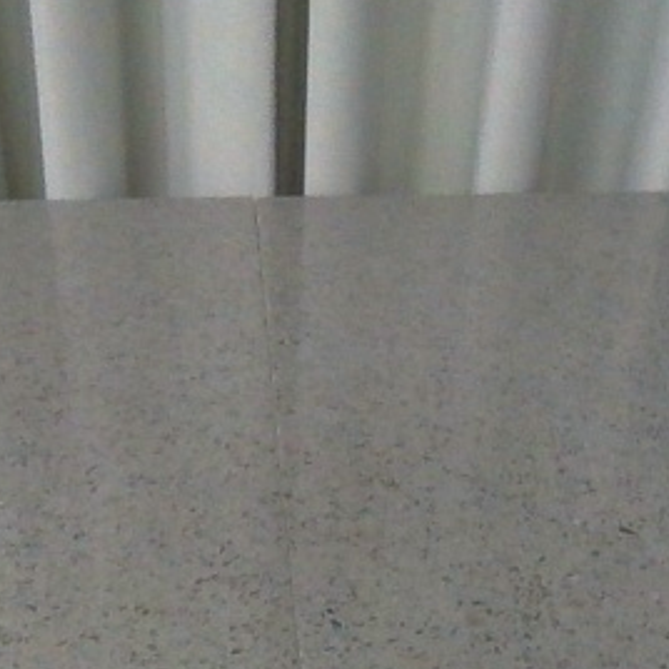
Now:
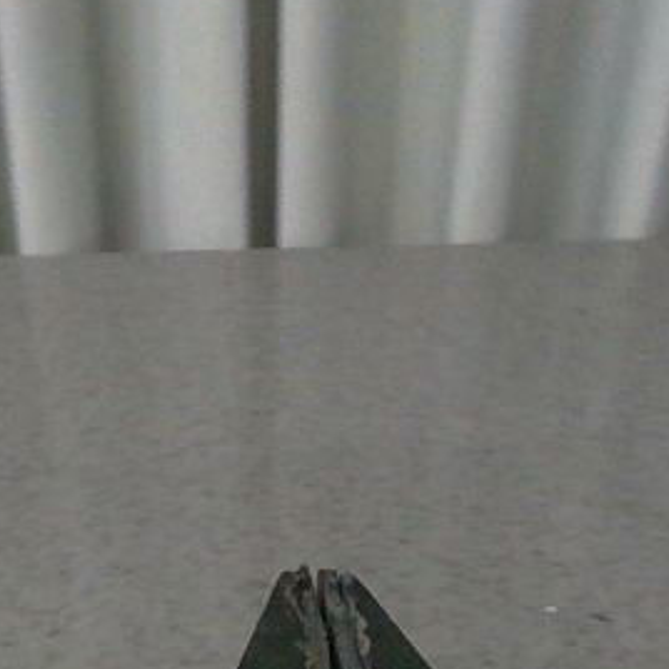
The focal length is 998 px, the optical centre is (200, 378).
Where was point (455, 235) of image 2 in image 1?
[482, 187]
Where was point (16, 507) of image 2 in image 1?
[41, 424]
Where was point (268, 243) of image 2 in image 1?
[294, 191]
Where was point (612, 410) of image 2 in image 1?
[639, 345]
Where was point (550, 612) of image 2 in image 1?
[575, 525]
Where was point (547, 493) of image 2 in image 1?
[573, 418]
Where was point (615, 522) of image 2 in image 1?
[641, 445]
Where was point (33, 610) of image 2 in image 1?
[58, 514]
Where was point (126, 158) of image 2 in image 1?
[153, 107]
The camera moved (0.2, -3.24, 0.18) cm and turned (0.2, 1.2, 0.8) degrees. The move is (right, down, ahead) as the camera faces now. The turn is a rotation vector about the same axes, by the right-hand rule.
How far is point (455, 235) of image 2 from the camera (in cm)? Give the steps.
Match in image 1: (482, 187)
Lens distortion: small
Without the rotation = (482, 187) rotated by (-0.2, -1.2, -0.8) degrees = (457, 188)
Disparity in y = 188 - 235 = -47 px
Pixels from centre = 188 - 378 = -190 px
Depth = (focal length * move down - pixels from centre * move ahead) / disparity = (998 * (-3.24) - (-190) * 0.18) / (-47) = (-3233.52 - (-34.2)) / (-47) = -3199.32 / (-47) = 68.1 cm
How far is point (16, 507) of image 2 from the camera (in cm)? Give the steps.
Match in image 1: (41, 424)
Lens distortion: small
Without the rotation = (41, 424) rotated by (-0.2, -1.2, -0.8) degrees = (20, 430)
Disparity in y = 430 - 507 = -77 px
Pixels from centre = 430 - 378 = 52 px
Depth = (focal length * move down - pixels from centre * move ahead) / disparity = (998 * (-3.24) - 52 * 0.18) / (-77) = (-3233.52 - 9.36) / (-77) = -3242.88 / (-77) = 42.1 cm
